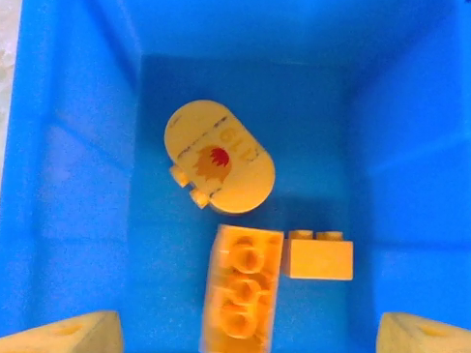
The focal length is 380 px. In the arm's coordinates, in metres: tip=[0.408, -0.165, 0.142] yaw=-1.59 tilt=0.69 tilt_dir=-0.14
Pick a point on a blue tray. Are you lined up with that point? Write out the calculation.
Blue tray: pixel (374, 72)
Going straight down, the gripper lands at: (230, 282)
Error right in the picture ≈ 0.073 m
Error up in the picture ≈ 0.108 m
Picture right, in the arm's axes = (cos(yaw), sin(yaw)) = (cos(-1.59), sin(-1.59)) = (-0.019, -1.000)
Picture up, in the arm's axes = (-sin(yaw), cos(yaw)) = (1.000, -0.019)
Move = error right × picture right + error up × picture up = 0.073 × (-0.019, -1.000) + 0.108 × (1.000, -0.019) = (0.107, -0.075) m
New position = tip + move = (0.408, -0.165) + (0.107, -0.075) = (0.515, -0.240) m
Length of the move = √(0.107² + (-0.075)²) = 0.131 m
Lined up (within 0.02 m)? 0.131 ≥ 0.02, so no
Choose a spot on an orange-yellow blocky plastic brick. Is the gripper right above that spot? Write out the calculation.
Orange-yellow blocky plastic brick: pixel (246, 256)
Going straight down, the gripper lands at: (230, 282)
Error right in the picture ≈ 0.007 m
Error up in the picture ≈ 0.012 m
Picture right, in the arm's axes = (cos(yaw), sin(yaw)) = (cos(-1.59), sin(-1.59)) = (-0.019, -1.000)
Picture up, in the arm's axes = (-sin(yaw), cos(yaw)) = (1.000, -0.019)
Move = error right × picture right + error up × picture up = 0.007 × (-0.019, -1.000) + 0.012 × (1.000, -0.019) = (0.012, -0.007) m
New position = tip + move = (0.408, -0.165) + (0.012, -0.007) = (0.420, -0.172) m
Length of the move = √(0.012² + (-0.007)²) = 0.014 m
Lined up (within 0.02 m)? 0.014 < 0.02, so yes
